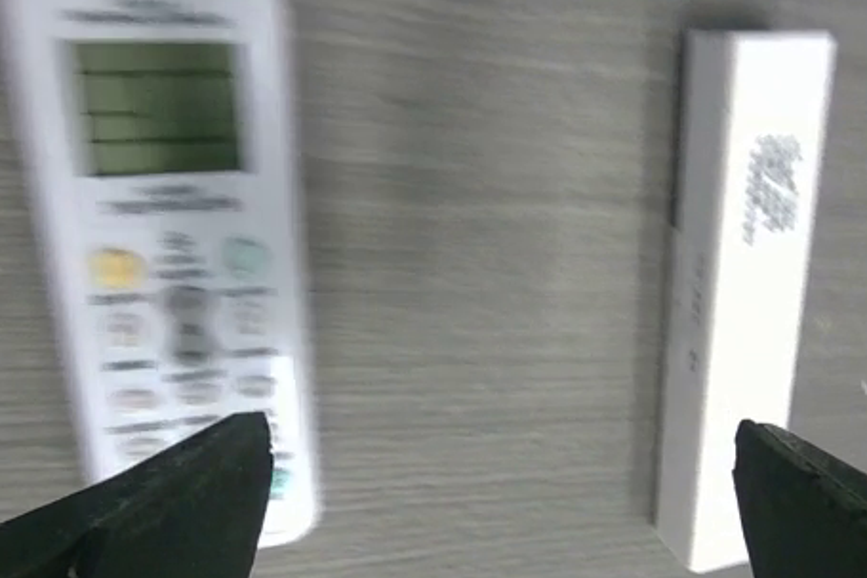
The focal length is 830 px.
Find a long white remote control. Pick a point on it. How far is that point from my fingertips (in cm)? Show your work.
Where the fingertips would meet: pixel (497, 437), depth ≈ 14.9 cm
Long white remote control: pixel (141, 33), depth ≈ 15.3 cm
Forward = object depth - fingertip depth = 15.3 - 14.9 = 0.4 cm
Right of the fingertips ≈ -6.7 cm
Down from the fingertips ≈ -7.5 cm
Distance = sqrt(forward^2 + right^2 + down^2) = sqrt(0.4^2 + (-6.7)^2 + (-7.5)^2) = 10.1 cm
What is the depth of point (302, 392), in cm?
18.9
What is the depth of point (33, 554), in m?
0.09
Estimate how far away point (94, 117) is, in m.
0.16
